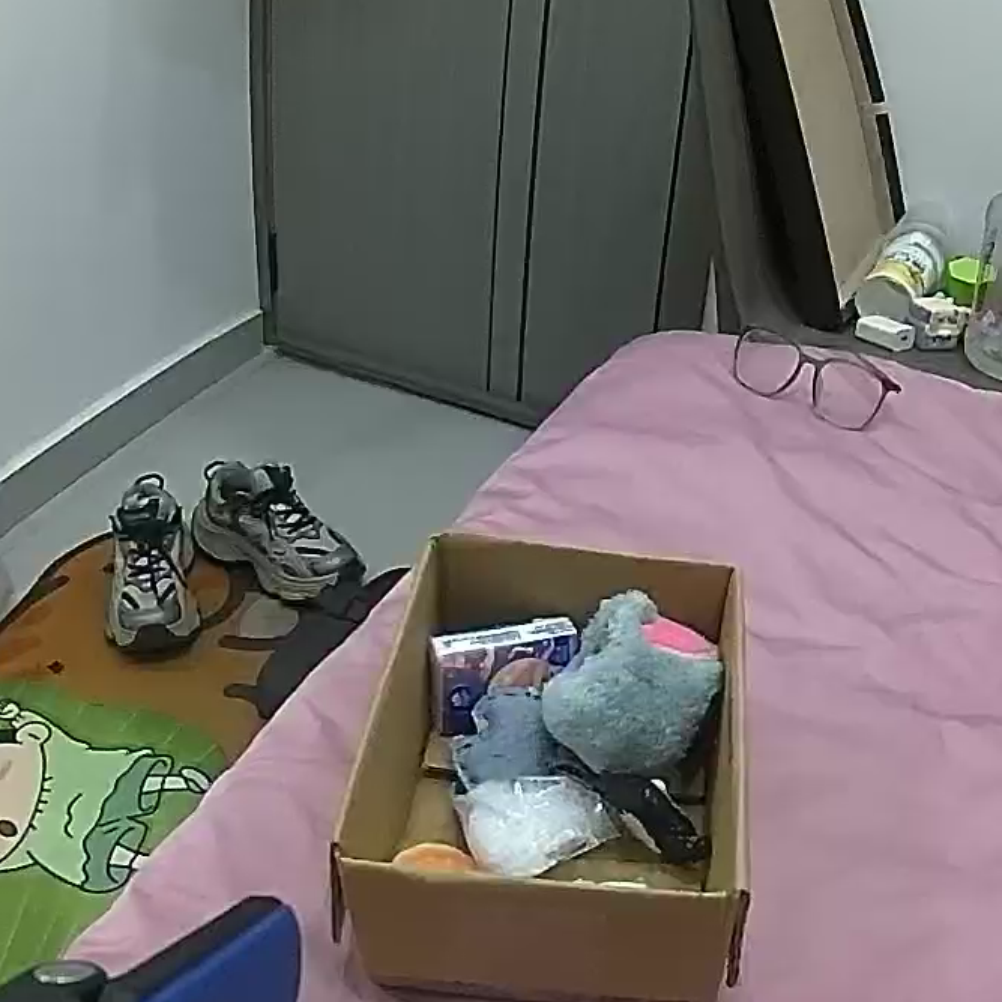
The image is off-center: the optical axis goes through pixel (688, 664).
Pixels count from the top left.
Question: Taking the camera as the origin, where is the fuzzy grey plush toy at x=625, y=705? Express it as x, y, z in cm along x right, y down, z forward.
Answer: (-1.9, 3.0, 49.0)

